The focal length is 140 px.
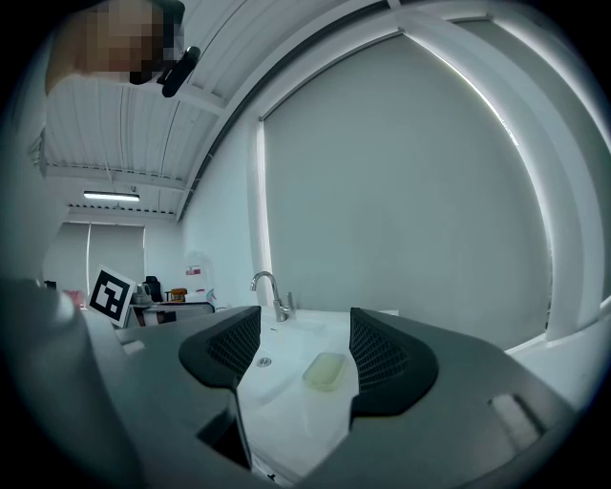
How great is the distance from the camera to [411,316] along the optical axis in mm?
478

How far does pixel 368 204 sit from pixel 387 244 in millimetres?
197

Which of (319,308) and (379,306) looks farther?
(319,308)

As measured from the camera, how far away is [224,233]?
1.156m

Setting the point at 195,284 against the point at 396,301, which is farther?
the point at 195,284

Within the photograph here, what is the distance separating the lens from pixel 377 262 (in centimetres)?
58.1

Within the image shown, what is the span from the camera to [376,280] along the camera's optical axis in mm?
578

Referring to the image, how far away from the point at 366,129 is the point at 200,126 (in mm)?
1964

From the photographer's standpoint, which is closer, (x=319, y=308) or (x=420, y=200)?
(x=420, y=200)

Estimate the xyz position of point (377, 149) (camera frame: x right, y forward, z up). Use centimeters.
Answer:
(33.7, 58.3, 43.8)

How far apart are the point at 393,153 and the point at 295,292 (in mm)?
901

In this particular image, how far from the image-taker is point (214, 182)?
1455mm

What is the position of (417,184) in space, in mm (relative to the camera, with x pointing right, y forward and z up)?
(456, 487, 232)

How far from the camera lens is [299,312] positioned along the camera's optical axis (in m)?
0.626

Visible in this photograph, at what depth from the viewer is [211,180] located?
1554 mm

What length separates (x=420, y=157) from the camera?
471mm

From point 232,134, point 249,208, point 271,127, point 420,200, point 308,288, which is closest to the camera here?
point 420,200

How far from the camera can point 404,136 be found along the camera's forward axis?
1.653 feet

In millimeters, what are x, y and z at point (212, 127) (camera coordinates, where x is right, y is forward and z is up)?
(-1184, 1331, 1421)

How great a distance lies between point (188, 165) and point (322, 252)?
8.666 feet

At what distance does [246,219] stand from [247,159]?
49.1cm

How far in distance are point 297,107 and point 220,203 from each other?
111.3 cm

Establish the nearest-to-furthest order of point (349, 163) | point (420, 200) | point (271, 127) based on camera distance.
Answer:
point (420, 200) → point (349, 163) → point (271, 127)
